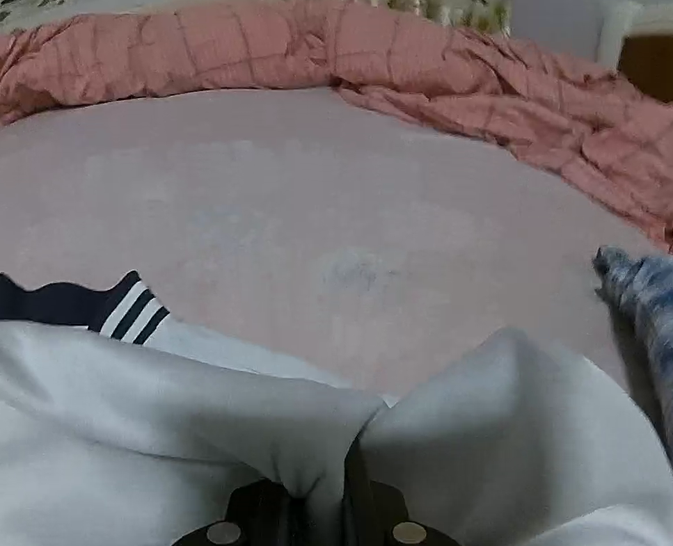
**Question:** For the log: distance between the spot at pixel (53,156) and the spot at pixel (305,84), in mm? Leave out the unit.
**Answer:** 518

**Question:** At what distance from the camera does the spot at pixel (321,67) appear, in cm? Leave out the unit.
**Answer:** 80.9

